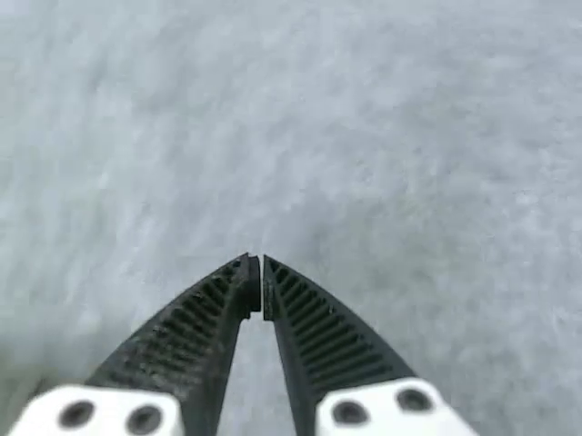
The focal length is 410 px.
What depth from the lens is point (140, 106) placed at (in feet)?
0.666

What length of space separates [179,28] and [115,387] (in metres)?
0.190

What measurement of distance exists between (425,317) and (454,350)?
19 mm

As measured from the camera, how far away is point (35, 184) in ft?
0.616

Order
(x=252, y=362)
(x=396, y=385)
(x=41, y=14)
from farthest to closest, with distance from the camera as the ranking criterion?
(x=41, y=14), (x=252, y=362), (x=396, y=385)

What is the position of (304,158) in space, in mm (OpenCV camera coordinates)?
(9, -27, 205)

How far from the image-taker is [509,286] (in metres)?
0.200

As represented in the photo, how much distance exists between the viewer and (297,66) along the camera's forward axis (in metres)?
0.217

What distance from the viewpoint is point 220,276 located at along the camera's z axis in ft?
0.391

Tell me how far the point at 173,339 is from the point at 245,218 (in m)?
0.104

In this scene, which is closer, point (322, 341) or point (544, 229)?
point (322, 341)

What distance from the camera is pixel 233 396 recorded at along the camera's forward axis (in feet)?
0.567

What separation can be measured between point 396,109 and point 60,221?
6.77 inches

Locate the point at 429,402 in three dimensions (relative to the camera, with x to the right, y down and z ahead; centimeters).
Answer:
(2.6, 3.5, 7.6)

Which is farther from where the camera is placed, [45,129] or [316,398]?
[45,129]

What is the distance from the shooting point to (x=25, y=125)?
0.637ft

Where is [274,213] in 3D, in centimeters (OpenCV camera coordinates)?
(-0.6, 0.1, 19.6)

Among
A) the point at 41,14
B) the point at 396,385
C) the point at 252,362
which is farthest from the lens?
the point at 41,14

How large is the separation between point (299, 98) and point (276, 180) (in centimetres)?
4.6

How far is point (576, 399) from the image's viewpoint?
0.189 meters

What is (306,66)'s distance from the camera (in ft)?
0.713

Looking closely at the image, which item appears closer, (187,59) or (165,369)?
(165,369)

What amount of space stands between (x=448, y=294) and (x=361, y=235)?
4.9cm
